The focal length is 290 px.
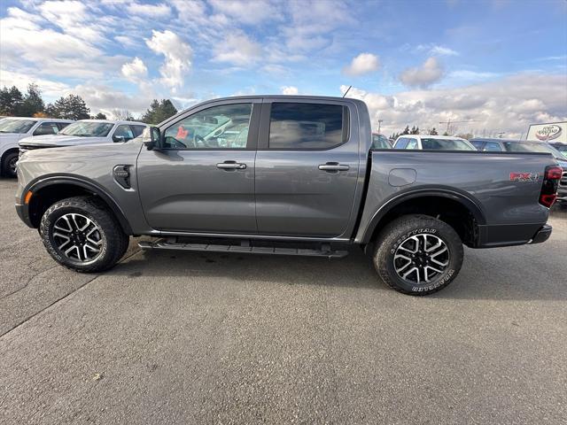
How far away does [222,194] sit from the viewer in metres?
2.99

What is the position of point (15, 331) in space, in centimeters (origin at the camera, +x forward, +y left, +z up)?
(234, 214, -95)

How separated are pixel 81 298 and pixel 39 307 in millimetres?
322

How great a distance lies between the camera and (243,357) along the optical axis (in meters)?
2.15

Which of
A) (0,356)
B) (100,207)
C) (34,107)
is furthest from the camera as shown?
(34,107)

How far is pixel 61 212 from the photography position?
10.4ft

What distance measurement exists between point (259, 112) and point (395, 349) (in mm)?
2506

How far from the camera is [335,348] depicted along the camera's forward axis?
2.27m

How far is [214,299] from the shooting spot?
288 cm

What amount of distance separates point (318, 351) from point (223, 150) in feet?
6.74

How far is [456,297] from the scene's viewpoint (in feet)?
10.1

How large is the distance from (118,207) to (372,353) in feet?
9.30

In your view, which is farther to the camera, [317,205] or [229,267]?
[229,267]

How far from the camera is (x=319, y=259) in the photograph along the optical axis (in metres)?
3.87

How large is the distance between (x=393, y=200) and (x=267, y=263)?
1.72m

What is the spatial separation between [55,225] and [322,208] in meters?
2.91

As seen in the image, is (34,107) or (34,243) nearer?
(34,243)

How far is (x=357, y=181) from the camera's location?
285 centimetres

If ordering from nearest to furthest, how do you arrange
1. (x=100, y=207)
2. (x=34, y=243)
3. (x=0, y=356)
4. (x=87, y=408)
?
1. (x=87, y=408)
2. (x=0, y=356)
3. (x=100, y=207)
4. (x=34, y=243)

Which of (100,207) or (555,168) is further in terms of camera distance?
(100,207)

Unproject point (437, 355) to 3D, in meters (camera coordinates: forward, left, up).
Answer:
(2.23, -1.17, -1.09)

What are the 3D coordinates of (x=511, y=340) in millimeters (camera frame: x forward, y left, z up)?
(2441, -1905, -1069)

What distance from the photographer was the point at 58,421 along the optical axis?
164cm
